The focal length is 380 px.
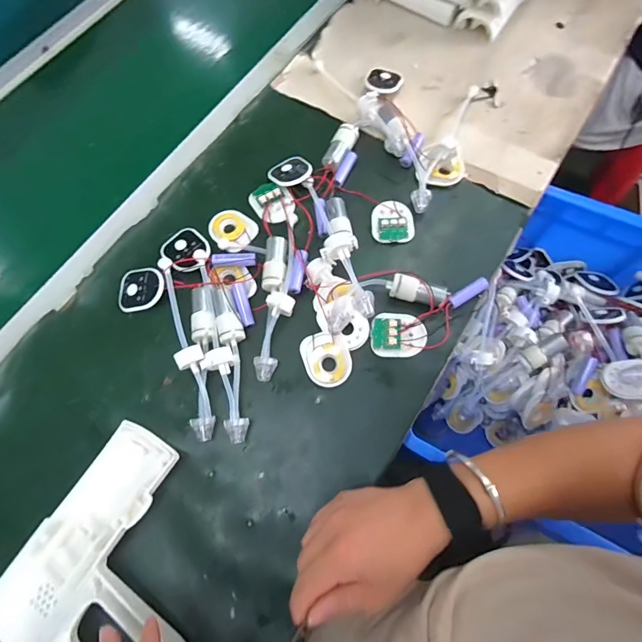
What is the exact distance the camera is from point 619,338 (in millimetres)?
499

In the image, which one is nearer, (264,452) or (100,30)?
(264,452)

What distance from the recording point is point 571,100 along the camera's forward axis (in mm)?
528

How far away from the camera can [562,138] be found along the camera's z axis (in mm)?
508

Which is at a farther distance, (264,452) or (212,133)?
(212,133)

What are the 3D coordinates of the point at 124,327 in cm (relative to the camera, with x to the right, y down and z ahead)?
(-22.3, 0.7, 43.6)

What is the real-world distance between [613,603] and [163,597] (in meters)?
0.34

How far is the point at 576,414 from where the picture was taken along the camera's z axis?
0.51 m

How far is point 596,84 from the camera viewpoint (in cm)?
54.1

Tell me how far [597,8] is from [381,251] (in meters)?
0.55

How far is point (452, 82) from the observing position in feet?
1.77

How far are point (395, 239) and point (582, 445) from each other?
0.28 meters

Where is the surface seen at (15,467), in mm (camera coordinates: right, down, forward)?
(-319, 153, 400)

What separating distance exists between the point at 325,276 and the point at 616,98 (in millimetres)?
791

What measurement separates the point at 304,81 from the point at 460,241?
0.33 metres

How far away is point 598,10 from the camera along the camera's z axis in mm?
589

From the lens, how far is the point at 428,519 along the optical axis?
0.904 ft

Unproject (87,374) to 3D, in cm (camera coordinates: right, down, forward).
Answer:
(-25.5, 5.8, 42.0)

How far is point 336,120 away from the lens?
53.1 centimetres

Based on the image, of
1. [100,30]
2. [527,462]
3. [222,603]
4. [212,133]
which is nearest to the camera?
[527,462]

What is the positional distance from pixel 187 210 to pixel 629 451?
1.661 feet

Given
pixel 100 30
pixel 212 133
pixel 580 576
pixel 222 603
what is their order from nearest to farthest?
pixel 580 576 < pixel 222 603 < pixel 212 133 < pixel 100 30
